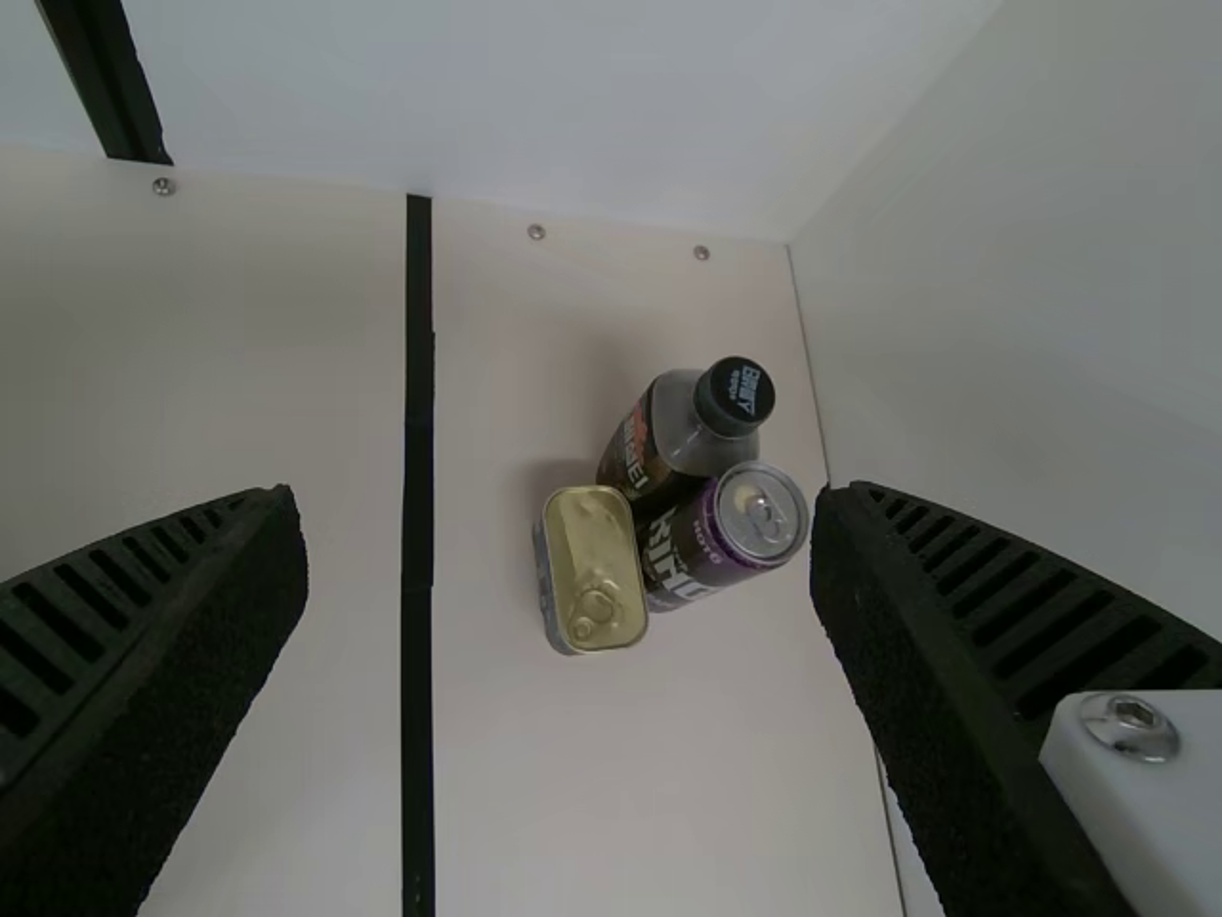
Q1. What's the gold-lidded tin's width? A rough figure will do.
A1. 6 cm

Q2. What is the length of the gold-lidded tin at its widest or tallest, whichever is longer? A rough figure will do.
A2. 10 cm

